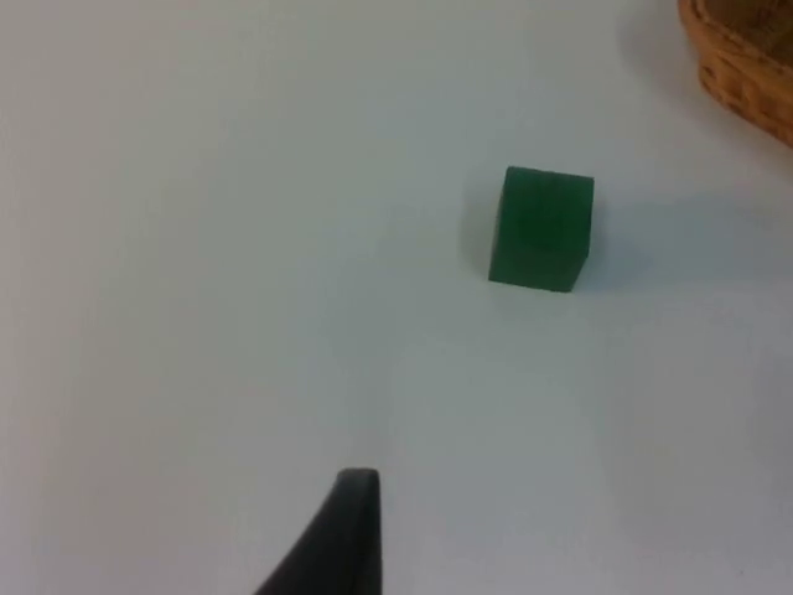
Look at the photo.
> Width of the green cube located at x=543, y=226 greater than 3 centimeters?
yes
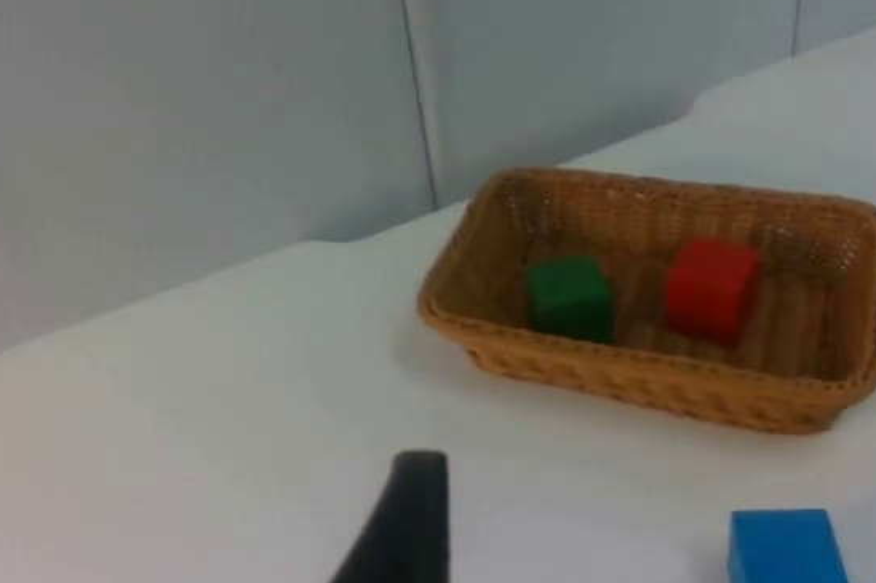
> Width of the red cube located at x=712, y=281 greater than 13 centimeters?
no
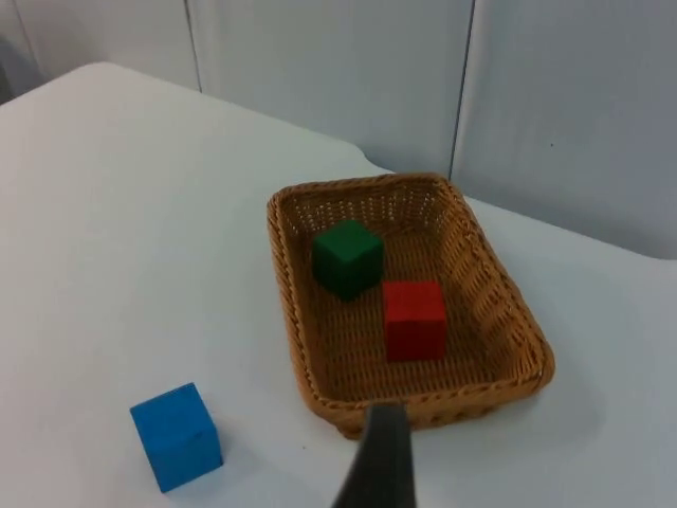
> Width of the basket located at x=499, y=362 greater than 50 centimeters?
no
